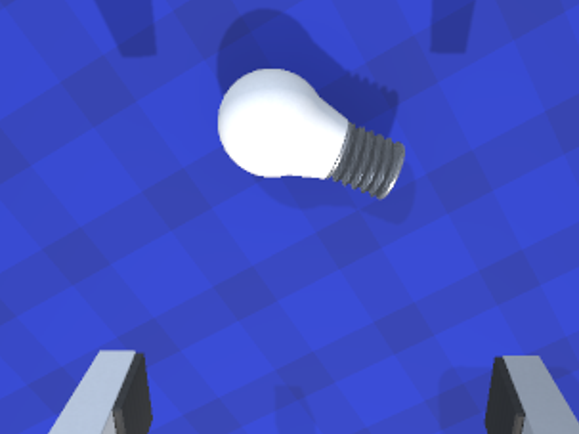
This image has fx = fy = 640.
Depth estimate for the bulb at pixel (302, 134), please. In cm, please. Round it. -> The bulb at pixel (302, 134) sits about 16 centimeters away.
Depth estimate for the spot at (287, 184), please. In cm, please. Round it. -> The spot at (287, 184) sits about 19 centimeters away.
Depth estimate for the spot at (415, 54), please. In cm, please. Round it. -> The spot at (415, 54) sits about 17 centimeters away.
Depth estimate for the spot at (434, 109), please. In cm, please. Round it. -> The spot at (434, 109) sits about 18 centimeters away.
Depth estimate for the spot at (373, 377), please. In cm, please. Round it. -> The spot at (373, 377) sits about 22 centimeters away.
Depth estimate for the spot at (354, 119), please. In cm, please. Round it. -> The spot at (354, 119) sits about 18 centimeters away.
